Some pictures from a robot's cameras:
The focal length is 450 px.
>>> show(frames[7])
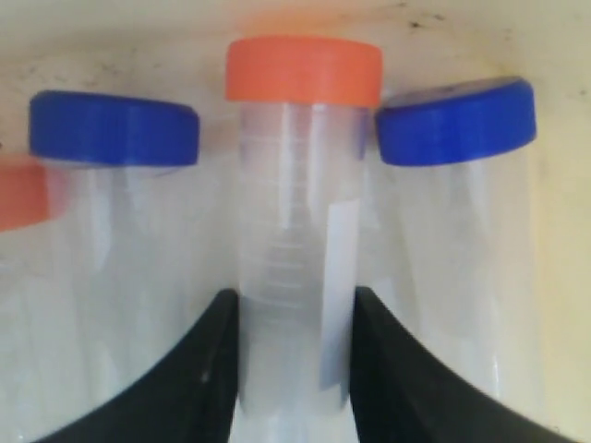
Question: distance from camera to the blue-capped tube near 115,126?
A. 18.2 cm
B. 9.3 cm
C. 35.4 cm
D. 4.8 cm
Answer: B

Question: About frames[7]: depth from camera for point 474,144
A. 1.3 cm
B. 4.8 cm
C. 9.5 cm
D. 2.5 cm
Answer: C

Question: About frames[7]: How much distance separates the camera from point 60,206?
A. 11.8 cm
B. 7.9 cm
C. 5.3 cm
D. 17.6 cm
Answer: A

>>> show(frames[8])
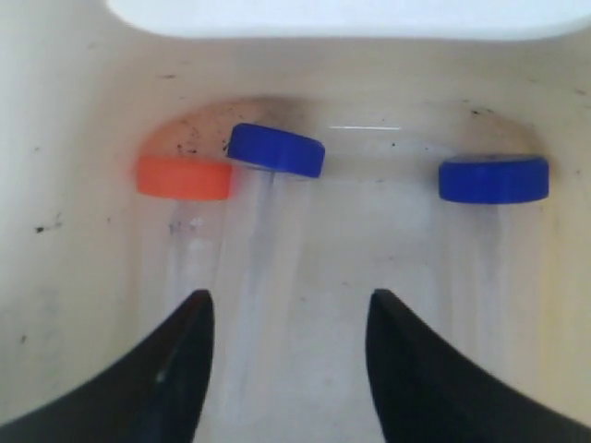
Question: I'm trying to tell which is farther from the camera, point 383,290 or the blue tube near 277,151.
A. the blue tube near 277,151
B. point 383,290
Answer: A

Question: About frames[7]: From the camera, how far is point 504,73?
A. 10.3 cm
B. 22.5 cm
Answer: A

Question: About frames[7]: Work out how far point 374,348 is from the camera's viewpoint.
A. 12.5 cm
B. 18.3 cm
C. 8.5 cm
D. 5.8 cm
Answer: C

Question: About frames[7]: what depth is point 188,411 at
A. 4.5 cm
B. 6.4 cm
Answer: B

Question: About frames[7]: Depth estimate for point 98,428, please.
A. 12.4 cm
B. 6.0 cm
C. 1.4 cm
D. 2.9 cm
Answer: B

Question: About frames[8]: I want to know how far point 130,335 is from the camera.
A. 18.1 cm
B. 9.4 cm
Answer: A

